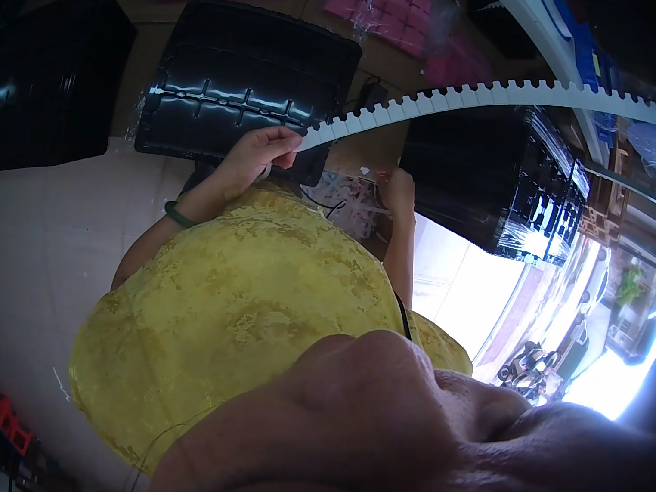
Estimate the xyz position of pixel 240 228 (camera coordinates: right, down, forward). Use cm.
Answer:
(-9.2, -2.0, 27.3)

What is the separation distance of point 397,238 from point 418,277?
163.8 cm

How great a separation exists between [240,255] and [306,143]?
0.634 ft

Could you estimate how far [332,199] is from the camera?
1.247 metres

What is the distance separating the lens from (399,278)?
490 mm

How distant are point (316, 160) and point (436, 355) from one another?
40.7 cm

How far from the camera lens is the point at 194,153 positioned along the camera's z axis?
15.84 inches

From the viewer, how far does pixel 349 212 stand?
1278 millimetres

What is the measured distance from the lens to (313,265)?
27.0 cm

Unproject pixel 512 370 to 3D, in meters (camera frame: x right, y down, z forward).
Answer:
(3.269, 2.038, 3.400)

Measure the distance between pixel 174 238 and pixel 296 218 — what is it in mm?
152

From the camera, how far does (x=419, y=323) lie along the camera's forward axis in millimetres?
303

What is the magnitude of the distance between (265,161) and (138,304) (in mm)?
241

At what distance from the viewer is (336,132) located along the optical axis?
33.9 centimetres

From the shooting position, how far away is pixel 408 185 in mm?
494

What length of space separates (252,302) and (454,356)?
8.95 inches

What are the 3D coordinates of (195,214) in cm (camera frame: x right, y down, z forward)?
(-17.8, -4.6, 32.6)

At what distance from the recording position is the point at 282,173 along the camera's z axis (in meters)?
0.489
